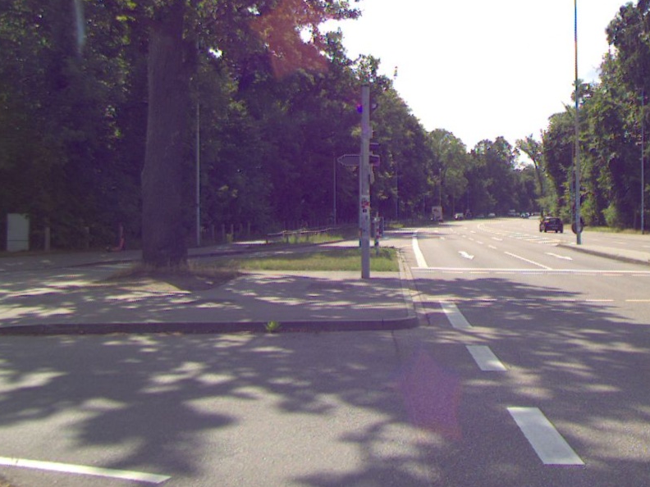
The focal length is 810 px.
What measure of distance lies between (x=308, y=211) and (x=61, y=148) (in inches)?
1561

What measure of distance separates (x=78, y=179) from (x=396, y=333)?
2623 centimetres

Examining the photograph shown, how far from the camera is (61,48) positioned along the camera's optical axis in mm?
30425

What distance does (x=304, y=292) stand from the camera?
45.7 feet

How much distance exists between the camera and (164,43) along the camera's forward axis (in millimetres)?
18659

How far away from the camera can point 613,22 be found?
229ft

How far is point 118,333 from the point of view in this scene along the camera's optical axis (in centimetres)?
1049

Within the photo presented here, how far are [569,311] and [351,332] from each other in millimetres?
3592

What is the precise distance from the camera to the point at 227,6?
1909 cm

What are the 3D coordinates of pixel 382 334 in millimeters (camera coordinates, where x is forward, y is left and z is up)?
(9726, -697, -1051)

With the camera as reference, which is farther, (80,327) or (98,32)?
(98,32)

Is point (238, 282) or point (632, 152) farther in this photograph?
point (632, 152)

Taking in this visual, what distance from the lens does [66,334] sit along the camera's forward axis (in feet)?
34.1

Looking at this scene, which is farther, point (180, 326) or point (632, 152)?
point (632, 152)

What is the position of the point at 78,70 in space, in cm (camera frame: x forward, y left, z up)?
(2737, 815, 555)

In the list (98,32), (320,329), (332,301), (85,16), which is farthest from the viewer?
(98,32)

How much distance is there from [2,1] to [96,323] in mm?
23316

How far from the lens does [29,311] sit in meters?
12.0

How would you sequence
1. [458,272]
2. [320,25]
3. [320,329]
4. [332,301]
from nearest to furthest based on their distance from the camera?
[320,329] → [332,301] → [458,272] → [320,25]

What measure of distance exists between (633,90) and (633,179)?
9.05 metres

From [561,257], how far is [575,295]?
1083 cm

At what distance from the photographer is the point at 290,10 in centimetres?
1939

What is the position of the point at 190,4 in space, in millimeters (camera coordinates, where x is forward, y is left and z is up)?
(19301, 3163, 5480)
